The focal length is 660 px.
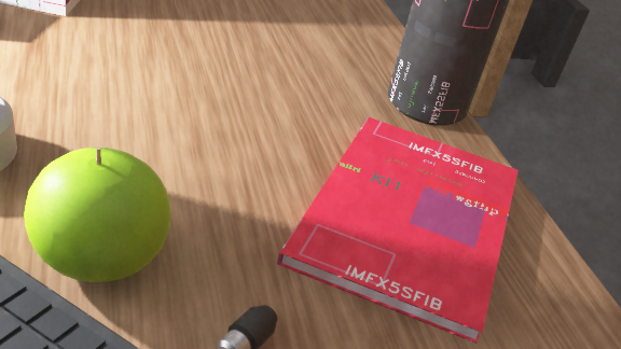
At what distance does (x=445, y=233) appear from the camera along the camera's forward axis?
0.465 m

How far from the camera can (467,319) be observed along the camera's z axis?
1.314 ft

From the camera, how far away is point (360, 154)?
1.728 feet

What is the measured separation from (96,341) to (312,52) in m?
0.419

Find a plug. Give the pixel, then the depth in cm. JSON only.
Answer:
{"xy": [247, 333], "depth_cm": 35.7}

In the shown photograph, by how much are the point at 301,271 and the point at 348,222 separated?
2.14 inches

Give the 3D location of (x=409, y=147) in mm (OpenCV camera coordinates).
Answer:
(82, -23, 548)

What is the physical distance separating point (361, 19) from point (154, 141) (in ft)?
1.153

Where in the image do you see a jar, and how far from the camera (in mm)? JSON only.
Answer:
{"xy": [452, 27], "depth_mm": 546}

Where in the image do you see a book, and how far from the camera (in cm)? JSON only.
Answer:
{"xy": [408, 227], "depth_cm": 46.3}

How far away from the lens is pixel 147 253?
0.370m

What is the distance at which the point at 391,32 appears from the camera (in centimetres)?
75.9

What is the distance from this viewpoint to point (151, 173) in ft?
1.245

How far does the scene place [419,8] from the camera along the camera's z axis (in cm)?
56.0

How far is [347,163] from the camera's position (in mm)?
514

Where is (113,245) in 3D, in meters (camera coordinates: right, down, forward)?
(-0.103, 0.037, 0.352)
